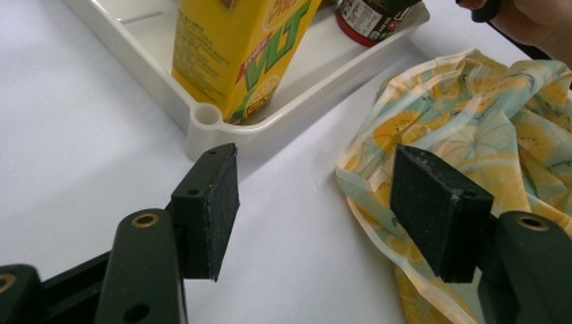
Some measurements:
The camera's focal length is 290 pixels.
Prompt: How far is point (x=310, y=80) located from point (x=112, y=166) (metres)?
Response: 0.167 m

Prompt: Need depth of point (x=433, y=35) from the camera. [metres]
Response: 0.391 m

Prompt: Check whether the distance from the camera to point (x=112, y=166) is below 0.11 m. Write 1 for yes and 0 for no.
Response: 0

